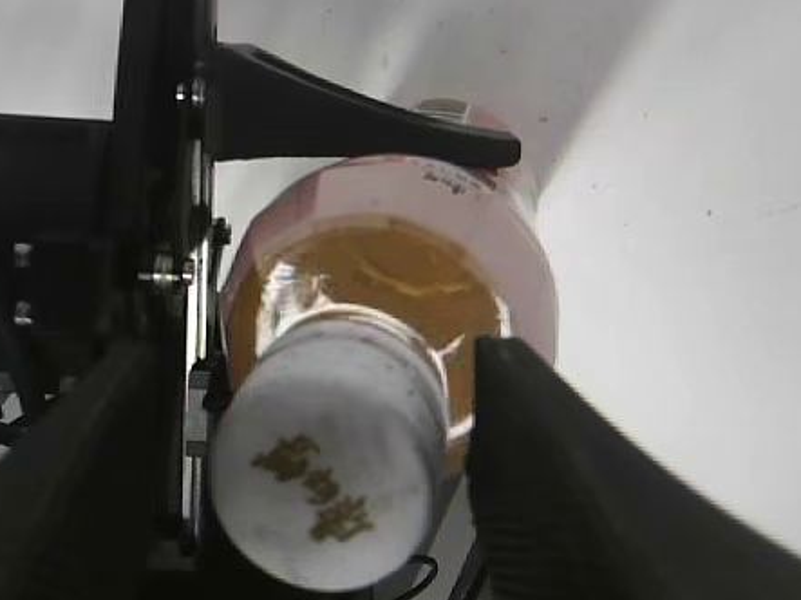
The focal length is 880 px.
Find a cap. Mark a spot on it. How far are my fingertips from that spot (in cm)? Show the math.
Where the fingertips would meet: pixel (315, 405), depth ≈ 12.1 cm
Cap: pixel (329, 472), depth ≈ 10.7 cm
Ahead = object depth - fingertip depth = 10.7 - 12.1 = -1.4 cm
Right of the fingertips ≈ 0.2 cm
Down from the fingertips ≈ 0.5 cm
Total distance = √(ahead² + right² + down²) = √((-1.4)² + 0.2² + 0.5²) = 1.5 cm
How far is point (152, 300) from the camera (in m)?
0.189
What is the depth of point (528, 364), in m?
0.108
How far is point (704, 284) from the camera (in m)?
0.312
